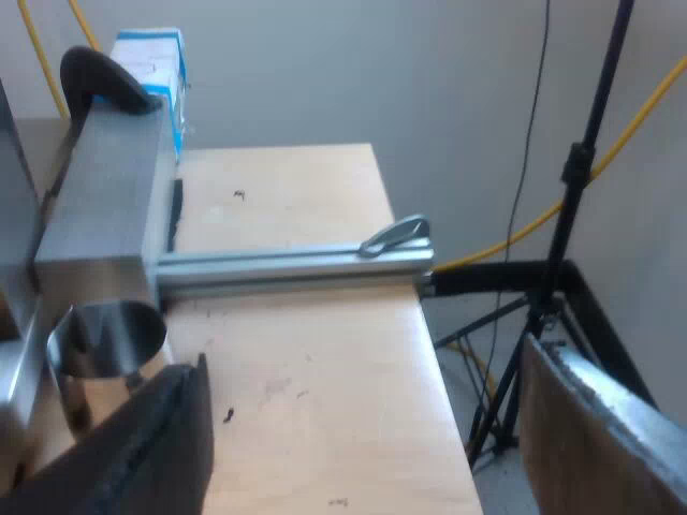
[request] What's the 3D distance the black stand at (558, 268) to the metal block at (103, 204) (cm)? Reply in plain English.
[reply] approx 69.5 cm
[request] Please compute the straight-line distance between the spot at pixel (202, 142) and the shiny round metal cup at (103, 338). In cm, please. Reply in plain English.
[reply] roughly 93.8 cm
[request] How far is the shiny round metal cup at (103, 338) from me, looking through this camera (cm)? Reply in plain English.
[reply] The camera is 44.6 cm from the shiny round metal cup at (103, 338).
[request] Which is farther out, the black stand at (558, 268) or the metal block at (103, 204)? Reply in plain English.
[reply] That would be the black stand.
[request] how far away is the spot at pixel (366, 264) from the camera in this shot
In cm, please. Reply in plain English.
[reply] 57.3 cm, roughly.
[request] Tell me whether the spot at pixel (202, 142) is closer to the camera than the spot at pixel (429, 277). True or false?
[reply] False
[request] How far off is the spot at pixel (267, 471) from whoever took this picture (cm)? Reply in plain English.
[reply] Approximately 44.1 cm.
